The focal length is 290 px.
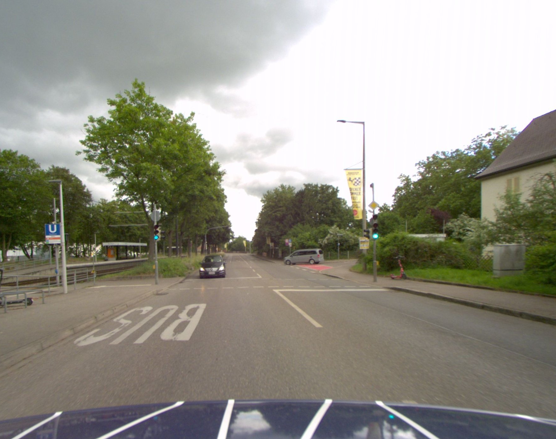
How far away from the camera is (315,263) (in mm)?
36732

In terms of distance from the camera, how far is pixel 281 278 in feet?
61.3

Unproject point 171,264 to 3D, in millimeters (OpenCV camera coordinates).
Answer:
(-7702, 3176, 19575)

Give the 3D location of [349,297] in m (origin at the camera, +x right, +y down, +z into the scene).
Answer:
(2.57, 2.95, 11.02)

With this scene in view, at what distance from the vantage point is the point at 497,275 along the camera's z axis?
45.9ft

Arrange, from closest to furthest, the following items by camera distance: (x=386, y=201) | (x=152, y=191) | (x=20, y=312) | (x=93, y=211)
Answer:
(x=20, y=312) < (x=152, y=191) < (x=93, y=211) < (x=386, y=201)

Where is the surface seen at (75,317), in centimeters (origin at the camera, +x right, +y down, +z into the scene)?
(-535, 256, 661)

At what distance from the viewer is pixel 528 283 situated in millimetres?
12089

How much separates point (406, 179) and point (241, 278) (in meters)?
67.1

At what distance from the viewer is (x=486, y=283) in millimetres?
12021

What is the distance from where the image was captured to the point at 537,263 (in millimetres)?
10986

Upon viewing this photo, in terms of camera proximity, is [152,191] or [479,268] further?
[152,191]

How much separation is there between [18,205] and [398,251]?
31040mm

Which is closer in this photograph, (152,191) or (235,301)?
(235,301)

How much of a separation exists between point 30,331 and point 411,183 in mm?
80688

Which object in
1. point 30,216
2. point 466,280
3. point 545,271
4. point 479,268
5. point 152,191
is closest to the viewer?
point 545,271

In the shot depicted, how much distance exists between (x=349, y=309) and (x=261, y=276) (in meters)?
12.1

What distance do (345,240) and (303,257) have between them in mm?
7144

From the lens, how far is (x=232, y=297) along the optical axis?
10.8 meters

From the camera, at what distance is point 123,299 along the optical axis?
9.68 meters

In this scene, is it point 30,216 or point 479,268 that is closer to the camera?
point 479,268

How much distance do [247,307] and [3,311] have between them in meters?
7.00

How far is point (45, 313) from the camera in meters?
7.30
